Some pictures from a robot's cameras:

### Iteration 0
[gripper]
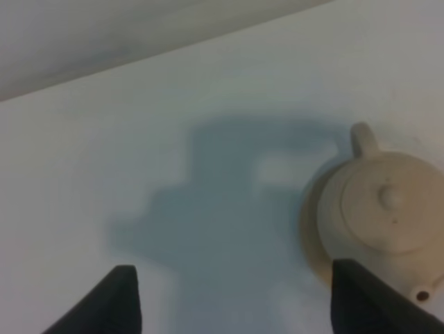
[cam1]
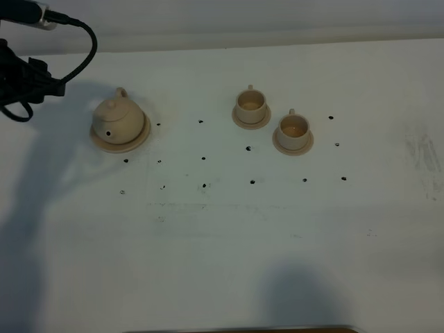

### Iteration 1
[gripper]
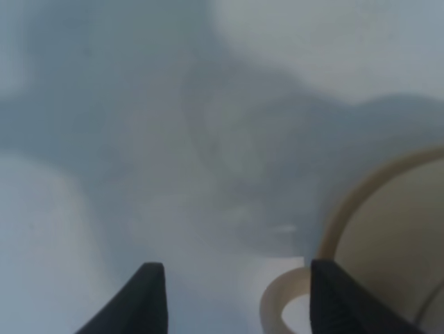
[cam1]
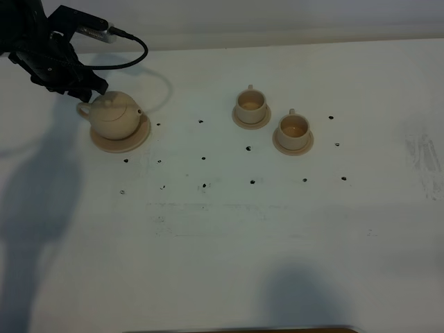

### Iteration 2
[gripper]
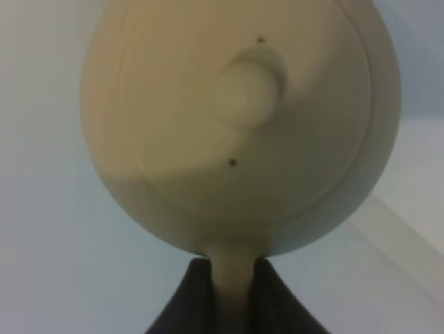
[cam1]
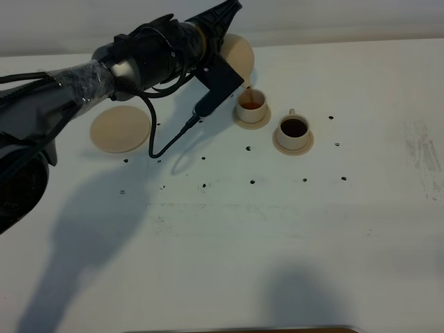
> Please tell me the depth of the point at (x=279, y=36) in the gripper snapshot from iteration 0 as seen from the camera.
around 41.0 cm
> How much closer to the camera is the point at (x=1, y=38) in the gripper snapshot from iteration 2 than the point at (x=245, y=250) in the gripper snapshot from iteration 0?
7.5 cm
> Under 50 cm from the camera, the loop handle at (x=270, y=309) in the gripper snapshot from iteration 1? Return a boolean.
true
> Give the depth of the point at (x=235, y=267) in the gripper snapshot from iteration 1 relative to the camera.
around 20.9 cm
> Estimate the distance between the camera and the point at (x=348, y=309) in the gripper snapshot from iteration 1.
around 9.1 cm
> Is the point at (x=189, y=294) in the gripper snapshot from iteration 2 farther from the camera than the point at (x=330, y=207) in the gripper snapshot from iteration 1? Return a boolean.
false
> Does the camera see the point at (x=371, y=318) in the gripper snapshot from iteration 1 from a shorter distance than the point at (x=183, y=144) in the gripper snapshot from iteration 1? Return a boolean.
true
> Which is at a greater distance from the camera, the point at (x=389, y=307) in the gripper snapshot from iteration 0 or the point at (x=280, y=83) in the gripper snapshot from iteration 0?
the point at (x=280, y=83) in the gripper snapshot from iteration 0
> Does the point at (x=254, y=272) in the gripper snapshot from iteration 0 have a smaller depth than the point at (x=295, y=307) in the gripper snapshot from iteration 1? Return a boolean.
false
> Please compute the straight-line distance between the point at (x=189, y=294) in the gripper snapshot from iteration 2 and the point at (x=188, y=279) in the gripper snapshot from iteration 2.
around 0.9 cm
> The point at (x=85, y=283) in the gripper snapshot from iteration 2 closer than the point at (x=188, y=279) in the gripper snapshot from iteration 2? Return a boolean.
false
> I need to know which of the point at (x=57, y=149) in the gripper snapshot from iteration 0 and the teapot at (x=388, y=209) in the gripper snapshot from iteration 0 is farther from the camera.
the point at (x=57, y=149) in the gripper snapshot from iteration 0
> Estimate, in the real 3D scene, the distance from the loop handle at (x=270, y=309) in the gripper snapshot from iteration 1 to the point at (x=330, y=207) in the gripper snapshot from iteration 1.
around 5.8 cm
